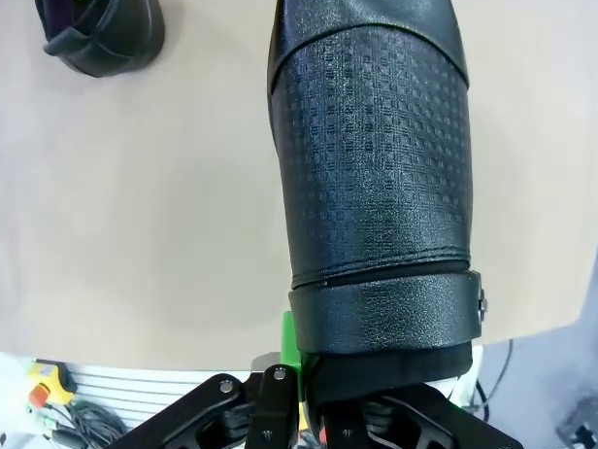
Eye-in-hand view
Give me the depth of point (x=441, y=235). Round it. Tell me briefly.
Answer: Estimated at 9 cm.
Estimate the camera's range to point (x=597, y=271). Round it. Tell me briefly.
Answer: 123 cm from the camera.
What distance separates point (x=544, y=221) from the camera? Round it. Tell me briefly.
Answer: 26 cm.
